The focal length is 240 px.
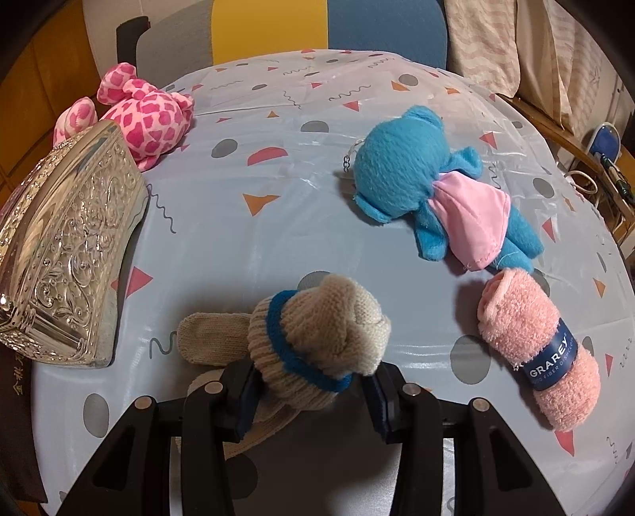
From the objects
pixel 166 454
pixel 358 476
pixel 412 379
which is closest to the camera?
pixel 166 454

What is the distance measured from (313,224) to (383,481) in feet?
0.530

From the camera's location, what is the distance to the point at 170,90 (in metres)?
0.393

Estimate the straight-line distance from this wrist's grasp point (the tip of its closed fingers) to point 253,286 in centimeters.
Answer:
4.9

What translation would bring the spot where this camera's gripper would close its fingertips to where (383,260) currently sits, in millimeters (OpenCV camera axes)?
(44, -47, 20)

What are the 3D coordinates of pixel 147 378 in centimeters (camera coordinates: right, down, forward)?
(-9.8, 6.0, 11.2)

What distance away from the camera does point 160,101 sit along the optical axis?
0.552 ft

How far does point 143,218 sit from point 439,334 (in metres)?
0.249

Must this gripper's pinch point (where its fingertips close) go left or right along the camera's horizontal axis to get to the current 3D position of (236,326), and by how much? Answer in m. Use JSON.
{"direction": "left", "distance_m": 0.039}

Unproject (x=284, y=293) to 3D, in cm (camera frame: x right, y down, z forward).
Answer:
(-1.1, 0.7, 10.2)

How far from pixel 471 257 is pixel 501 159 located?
19.0cm

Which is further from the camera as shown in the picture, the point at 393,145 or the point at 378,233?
the point at 378,233

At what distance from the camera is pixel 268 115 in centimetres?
26.8

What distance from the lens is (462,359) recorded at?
0.115 metres

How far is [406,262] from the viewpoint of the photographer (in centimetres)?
14.8

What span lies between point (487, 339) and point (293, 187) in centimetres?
17.2

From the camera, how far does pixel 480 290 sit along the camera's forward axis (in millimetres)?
136

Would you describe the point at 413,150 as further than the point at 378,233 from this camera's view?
No

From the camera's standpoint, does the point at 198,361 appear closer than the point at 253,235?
Yes

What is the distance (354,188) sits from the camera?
0.182 m

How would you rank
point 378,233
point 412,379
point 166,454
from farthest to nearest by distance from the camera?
point 378,233 > point 412,379 > point 166,454

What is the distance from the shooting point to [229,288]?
14.2 cm

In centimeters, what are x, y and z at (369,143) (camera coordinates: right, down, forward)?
(3.7, -8.5, 13.6)

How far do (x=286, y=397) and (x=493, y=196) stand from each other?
170mm

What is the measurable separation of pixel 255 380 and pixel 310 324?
0.031 metres

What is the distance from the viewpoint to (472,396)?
10.3cm

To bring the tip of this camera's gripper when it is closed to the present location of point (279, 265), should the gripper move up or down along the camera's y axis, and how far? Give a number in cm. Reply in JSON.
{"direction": "up", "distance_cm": 4.4}
